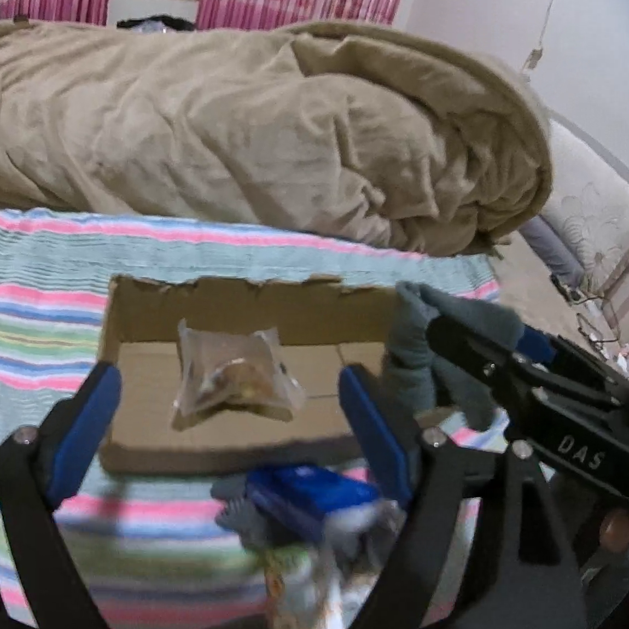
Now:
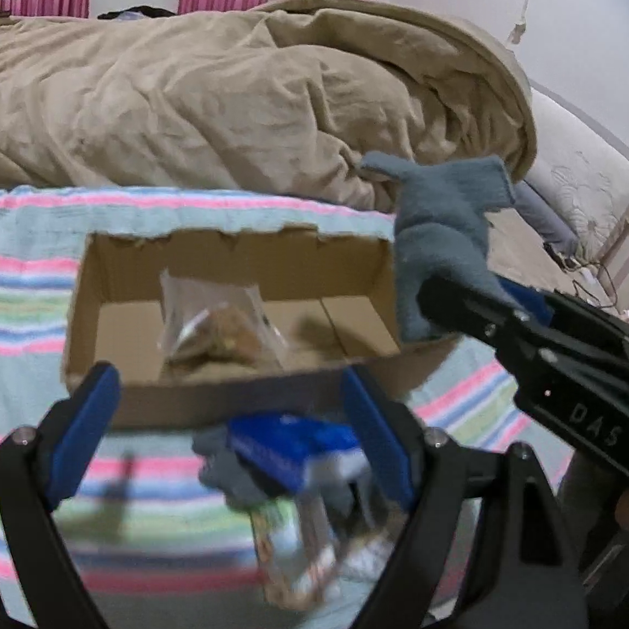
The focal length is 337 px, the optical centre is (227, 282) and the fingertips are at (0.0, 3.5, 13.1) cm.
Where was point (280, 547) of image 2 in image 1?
[291, 587]
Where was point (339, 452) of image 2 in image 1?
[352, 506]
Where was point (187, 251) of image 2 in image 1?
[211, 298]
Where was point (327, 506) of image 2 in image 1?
[336, 551]
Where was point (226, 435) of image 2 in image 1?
[245, 485]
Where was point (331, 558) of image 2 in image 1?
[336, 594]
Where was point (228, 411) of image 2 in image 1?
[248, 462]
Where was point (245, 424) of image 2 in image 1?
[263, 475]
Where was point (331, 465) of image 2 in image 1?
[343, 517]
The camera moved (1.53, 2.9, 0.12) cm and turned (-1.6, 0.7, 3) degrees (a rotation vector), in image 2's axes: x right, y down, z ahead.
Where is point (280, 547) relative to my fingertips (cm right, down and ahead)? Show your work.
In image 1: (291, 587)
Lens distortion: too large to triangulate
Depth by eye ≈ 12.0 cm
Right of the camera ≈ 2.5 cm
Down from the camera ≈ 12.5 cm
From the fingertips = (right, down, depth) - fingertips = (2.5, 12.5, 12.0) - (0.0, 3.5, 13.1) = (2.5, 9.0, -1.1) cm
If I closed now, would that point be between the fingertips? no
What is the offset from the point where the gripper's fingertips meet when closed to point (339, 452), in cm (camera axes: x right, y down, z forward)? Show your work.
In image 1: (352, 506)
Lens distortion: too large to triangulate
Depth by eye ≈ 12.9 cm
Right of the camera ≈ 5.0 cm
Down from the camera ≈ 7.5 cm
From the fingertips = (right, down, depth) - fingertips = (5.0, 7.5, 12.9) - (0.0, 3.5, 13.1) = (5.0, 4.0, -0.2) cm
If I closed now, would that point be between the fingertips? no
